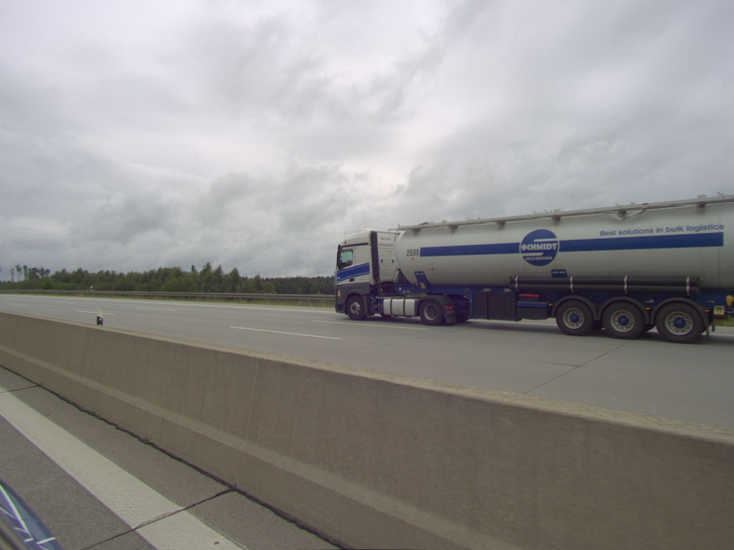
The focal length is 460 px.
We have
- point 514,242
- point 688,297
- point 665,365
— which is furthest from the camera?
point 514,242

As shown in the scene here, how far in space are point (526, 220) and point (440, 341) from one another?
523 centimetres

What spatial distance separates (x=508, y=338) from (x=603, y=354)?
324 cm

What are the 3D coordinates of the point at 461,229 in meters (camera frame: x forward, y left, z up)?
(16.38, -3.39, 1.58)

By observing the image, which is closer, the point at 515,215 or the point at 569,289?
the point at 569,289

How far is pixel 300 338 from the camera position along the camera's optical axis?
45.4 ft

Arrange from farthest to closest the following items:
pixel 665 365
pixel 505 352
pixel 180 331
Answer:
pixel 180 331 > pixel 505 352 > pixel 665 365

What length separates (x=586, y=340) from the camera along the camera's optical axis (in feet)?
41.6

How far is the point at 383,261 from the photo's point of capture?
18.4 metres

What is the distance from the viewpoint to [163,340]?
558 inches

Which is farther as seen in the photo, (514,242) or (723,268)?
(514,242)

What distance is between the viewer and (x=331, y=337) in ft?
47.3

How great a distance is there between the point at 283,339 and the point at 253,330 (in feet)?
10.1

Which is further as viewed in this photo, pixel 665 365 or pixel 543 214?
pixel 543 214

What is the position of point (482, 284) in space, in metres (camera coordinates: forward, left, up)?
(15.98, -4.05, -0.33)

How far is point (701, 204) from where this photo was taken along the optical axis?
11794mm

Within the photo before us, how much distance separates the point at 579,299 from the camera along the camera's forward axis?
1387 cm

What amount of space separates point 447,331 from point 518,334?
2281mm

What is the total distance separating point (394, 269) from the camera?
18.0 m

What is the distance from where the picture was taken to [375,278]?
18564 millimetres

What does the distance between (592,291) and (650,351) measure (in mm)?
3387

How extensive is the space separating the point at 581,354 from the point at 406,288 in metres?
8.15

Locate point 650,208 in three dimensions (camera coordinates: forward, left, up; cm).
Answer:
(1258, -786, 178)
